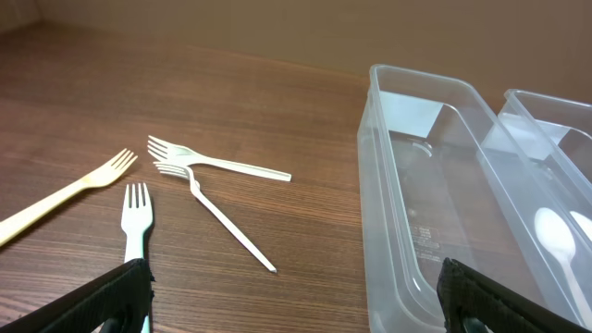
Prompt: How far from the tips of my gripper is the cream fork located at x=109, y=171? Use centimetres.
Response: 28.9 centimetres

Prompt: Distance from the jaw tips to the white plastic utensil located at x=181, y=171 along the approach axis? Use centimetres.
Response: 21.9 centimetres

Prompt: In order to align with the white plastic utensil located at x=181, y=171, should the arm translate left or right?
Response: left

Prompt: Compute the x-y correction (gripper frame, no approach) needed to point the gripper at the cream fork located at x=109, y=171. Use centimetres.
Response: 19.3 centimetres left / 6.7 centimetres down

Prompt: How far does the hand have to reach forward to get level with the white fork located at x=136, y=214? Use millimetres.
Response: 155 millimetres

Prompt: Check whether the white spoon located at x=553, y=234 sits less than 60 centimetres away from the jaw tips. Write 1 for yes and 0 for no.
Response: 1

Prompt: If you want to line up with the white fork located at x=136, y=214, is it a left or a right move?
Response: left

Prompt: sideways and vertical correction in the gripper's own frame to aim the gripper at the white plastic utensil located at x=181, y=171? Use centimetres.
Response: 12.4 centimetres left / 7.5 centimetres down

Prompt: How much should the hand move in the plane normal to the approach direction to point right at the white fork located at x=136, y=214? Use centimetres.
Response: 14.6 centimetres left / 8.6 centimetres down

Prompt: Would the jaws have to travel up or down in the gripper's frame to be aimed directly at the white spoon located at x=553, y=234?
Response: down

